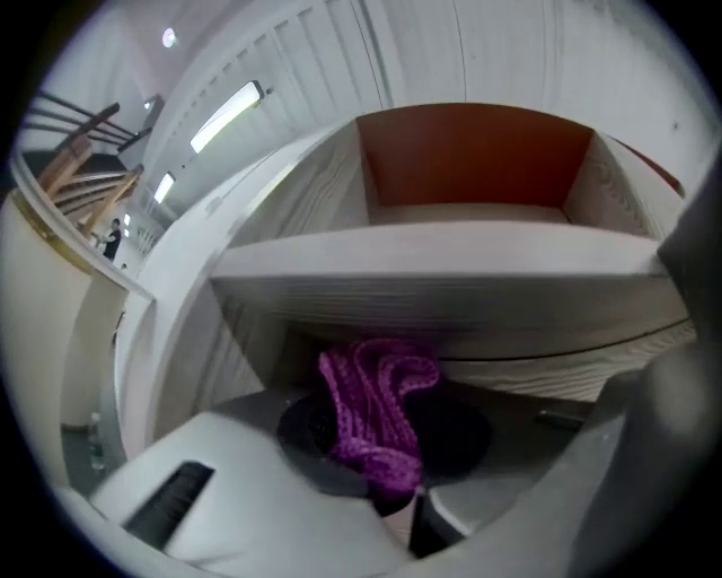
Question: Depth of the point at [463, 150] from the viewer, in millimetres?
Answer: 153 millimeters.

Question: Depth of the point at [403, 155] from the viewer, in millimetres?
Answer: 172 millimeters.

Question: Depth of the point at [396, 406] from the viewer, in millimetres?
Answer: 66 millimeters.

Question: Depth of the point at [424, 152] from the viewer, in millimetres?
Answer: 165 millimeters.

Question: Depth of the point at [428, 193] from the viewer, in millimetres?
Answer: 208 millimeters.

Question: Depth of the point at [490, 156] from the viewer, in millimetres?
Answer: 149 millimeters.

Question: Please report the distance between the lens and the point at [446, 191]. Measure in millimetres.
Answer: 201 millimeters.

